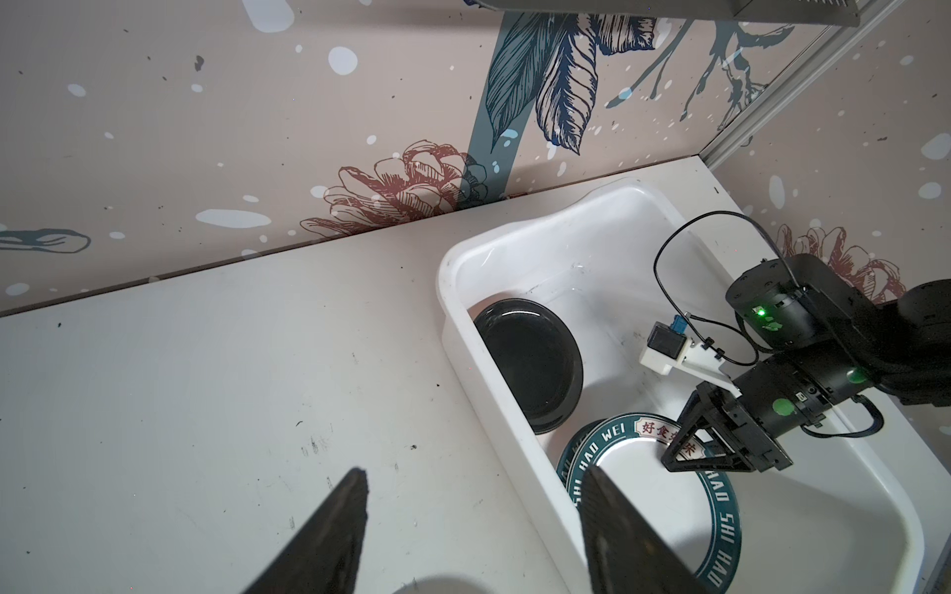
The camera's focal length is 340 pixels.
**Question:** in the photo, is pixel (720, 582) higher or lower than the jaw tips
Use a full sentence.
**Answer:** Pixel (720, 582) is lower in the photo.

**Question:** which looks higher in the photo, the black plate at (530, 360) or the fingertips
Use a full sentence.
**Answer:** The black plate at (530, 360) is higher in the photo.

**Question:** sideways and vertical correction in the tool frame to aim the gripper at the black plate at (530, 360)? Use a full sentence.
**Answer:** Aligning the claw with the black plate at (530, 360) in the gripper's frame takes 74 mm right and 168 mm down.

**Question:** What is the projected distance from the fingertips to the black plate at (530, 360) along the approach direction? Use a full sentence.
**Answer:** The fingertips would draw even with the black plate after a forward move of 267 mm.

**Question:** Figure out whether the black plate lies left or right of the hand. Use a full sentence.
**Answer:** In this image, the black plate sits on the gripper's right.

